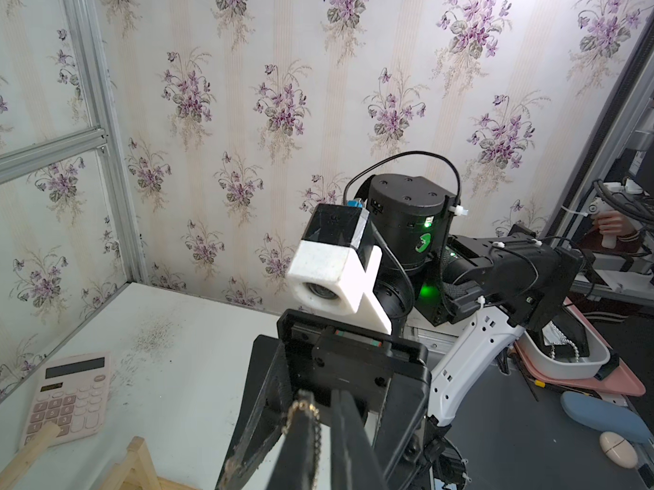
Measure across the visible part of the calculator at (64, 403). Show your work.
Real span: about 15.2 cm
Edge pixels: (61, 358), (67, 441)
Apparent span = sqrt((67 - 61)^2 + (441 - 358)^2) = 83 px
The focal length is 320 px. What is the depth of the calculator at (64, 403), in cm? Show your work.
Depth = focal length * real span / apparent span = 320 * 15.2 / 83 = 58.6 cm
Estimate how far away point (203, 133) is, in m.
0.732
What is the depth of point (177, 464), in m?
0.544
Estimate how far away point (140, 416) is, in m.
0.602
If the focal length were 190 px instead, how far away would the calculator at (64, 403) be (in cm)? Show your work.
Depth = focal length * real span / apparent span = 190 * 15.2 / 83 = 34.8 cm
